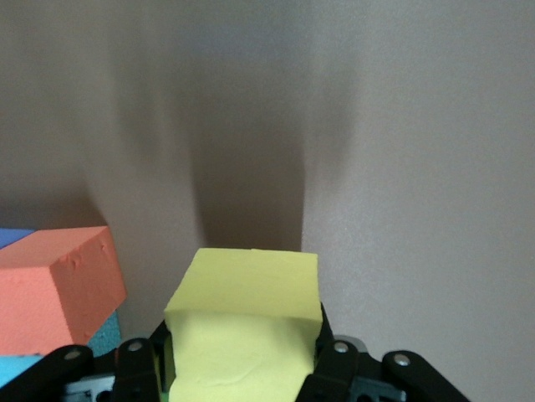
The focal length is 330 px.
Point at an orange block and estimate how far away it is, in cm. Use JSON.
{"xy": [62, 286], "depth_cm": 18.7}
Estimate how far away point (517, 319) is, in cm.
22.2
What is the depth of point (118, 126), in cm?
21.2
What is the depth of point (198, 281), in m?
0.142
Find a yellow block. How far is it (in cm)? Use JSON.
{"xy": [244, 310], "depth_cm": 12.4}
